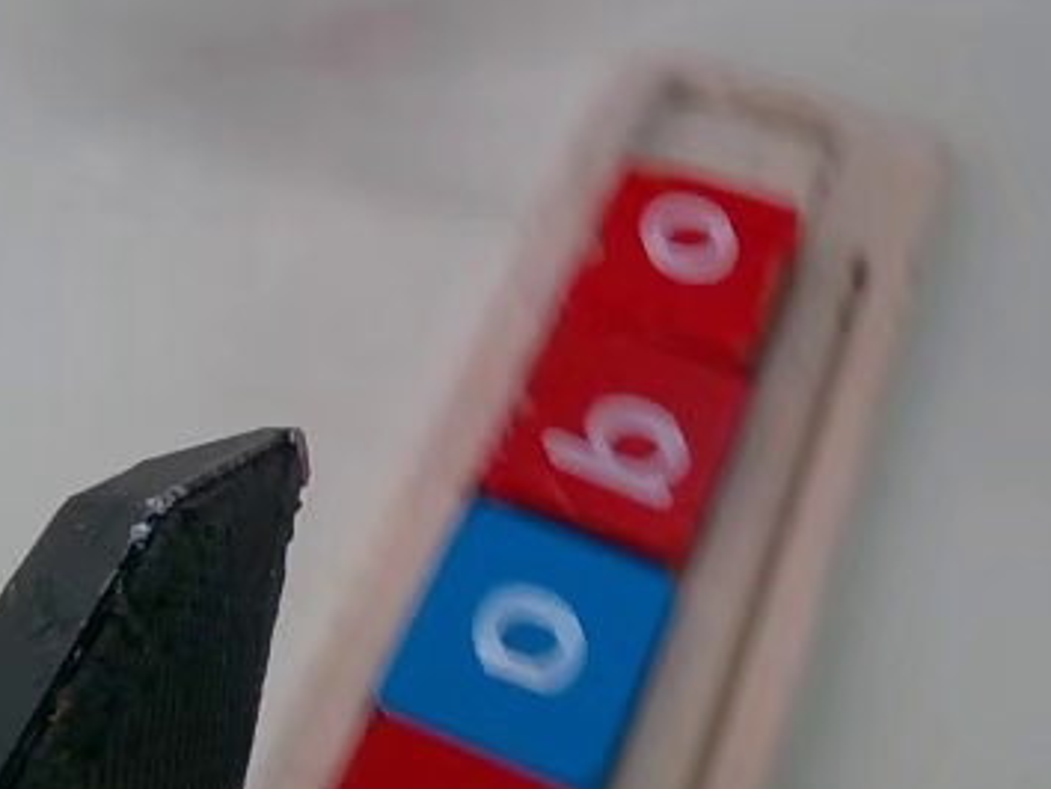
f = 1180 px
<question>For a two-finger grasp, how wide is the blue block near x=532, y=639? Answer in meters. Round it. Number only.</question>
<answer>0.03</answer>
